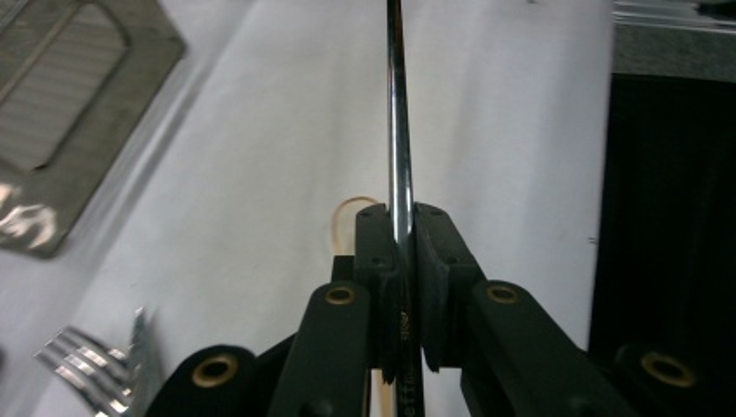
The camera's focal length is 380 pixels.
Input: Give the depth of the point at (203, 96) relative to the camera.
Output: 21.9 cm
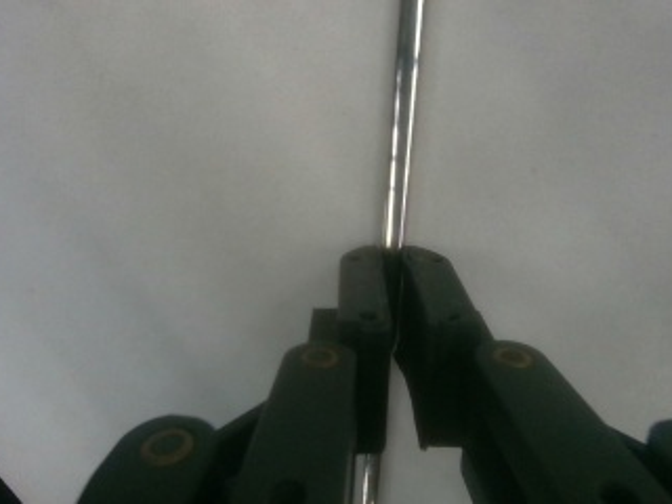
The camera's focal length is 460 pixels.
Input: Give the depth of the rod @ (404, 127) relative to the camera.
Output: 10.3 cm
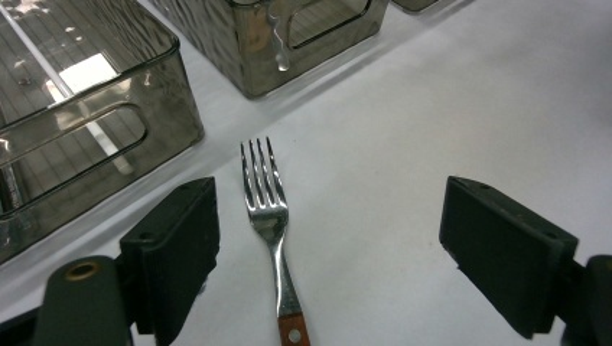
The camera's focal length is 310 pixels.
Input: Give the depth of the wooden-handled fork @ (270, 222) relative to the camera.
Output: 18.7 cm
